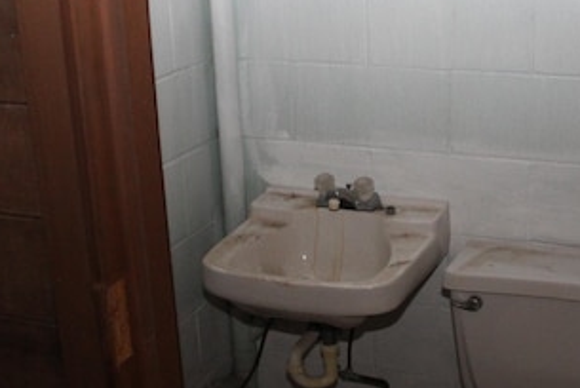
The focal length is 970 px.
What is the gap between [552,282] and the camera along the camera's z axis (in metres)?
2.10

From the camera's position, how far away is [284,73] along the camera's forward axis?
8.11 feet

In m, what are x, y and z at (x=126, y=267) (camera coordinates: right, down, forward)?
(-0.21, 0.09, 1.26)

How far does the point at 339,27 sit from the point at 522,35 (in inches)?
17.8

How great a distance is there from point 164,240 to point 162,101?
104 cm

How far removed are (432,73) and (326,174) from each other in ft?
1.24

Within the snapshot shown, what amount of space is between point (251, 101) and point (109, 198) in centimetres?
133

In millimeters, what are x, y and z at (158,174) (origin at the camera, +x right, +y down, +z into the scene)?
(-170, -26, 1282)

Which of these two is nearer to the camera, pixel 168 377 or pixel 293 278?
pixel 168 377

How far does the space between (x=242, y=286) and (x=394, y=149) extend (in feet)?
1.76

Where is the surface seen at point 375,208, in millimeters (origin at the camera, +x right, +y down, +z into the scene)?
(211, 35, 2374)

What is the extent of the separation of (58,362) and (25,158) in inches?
11.3

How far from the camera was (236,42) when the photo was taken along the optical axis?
98.1 inches

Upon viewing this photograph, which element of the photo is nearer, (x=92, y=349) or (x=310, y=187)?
(x=92, y=349)

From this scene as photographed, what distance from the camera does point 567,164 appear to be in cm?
224

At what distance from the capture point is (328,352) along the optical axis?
8.29 ft

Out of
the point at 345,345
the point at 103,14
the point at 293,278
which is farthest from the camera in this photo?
the point at 345,345

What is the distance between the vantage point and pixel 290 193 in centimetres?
253

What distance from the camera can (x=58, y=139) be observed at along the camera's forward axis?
1204 millimetres

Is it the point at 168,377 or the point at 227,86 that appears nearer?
the point at 168,377

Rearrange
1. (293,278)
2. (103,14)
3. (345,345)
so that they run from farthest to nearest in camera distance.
(345,345) → (293,278) → (103,14)

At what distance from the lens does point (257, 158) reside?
258cm

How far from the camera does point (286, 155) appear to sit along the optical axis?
2.54m
